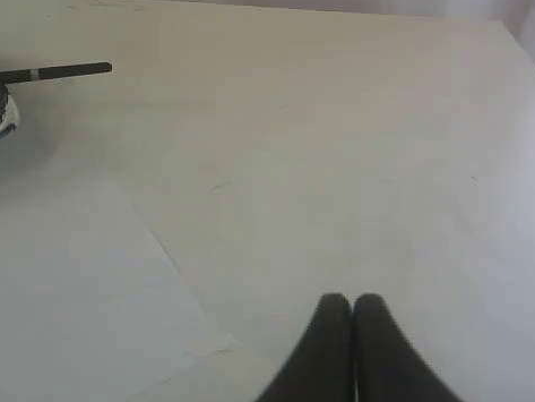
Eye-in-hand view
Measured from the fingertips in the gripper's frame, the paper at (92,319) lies 13.1 cm left, 9.4 cm down and 15.4 cm forward.
